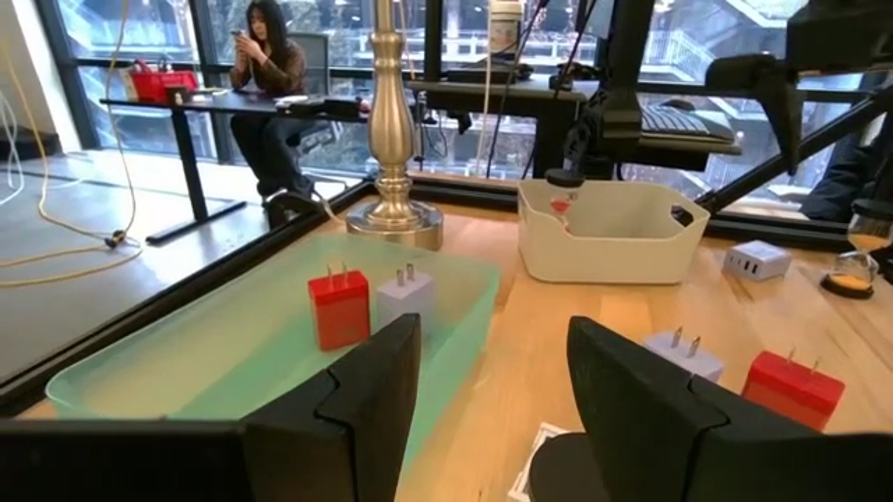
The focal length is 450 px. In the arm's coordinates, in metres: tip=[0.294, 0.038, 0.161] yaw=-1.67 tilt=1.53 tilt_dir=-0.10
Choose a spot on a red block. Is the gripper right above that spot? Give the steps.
Red block: at (791, 389)
Spot straight below the gripper: below the image
Error right in the image: about 0.209 m
Error up in the image: about 0.132 m
Image right, in the arm's axes = (cos(yaw), sin(yaw)) = (cos(-1.67), sin(-1.67)) = (-0.099, -0.995)
Image up, in the arm's axes = (-sin(yaw), cos(yaw)) = (0.995, -0.099)
Move = error right * image right + error up * image up = 0.209 * (-0.099, -0.995) + 0.132 * (0.995, -0.099) = (0.111, -0.221) m
New position = tip + move = (0.294, 0.038) + (0.111, -0.221) = (0.405, -0.183) m
Distance to move = sqrt(0.111^2 + (-0.221)^2) = 0.247 m
Lined up (within 0.02 m)? 0.247 >= 0.02, so no
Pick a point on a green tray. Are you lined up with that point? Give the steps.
Green tray: at (209, 363)
Spot straight below the gripper: below the image
Error right in the image: about -0.188 m
Error up in the image: about 0.195 m
Image right, in the arm's axes = (cos(yaw), sin(yaw)) = (cos(-1.67), sin(-1.67)) = (-0.099, -0.995)
Image up, in the arm's axes = (-sin(yaw), cos(yaw)) = (0.995, -0.099)
Move = error right * image right + error up * image up = -0.188 * (-0.099, -0.995) + 0.195 * (0.995, -0.099) = (0.213, 0.168) m
New position = tip + move = (0.294, 0.038) + (0.213, 0.168) = (0.507, 0.206) m
Distance to move = sqrt(0.213^2 + 0.168^2) = 0.271 m
Lined up (within 0.02 m)? 0.271 >= 0.02, so no
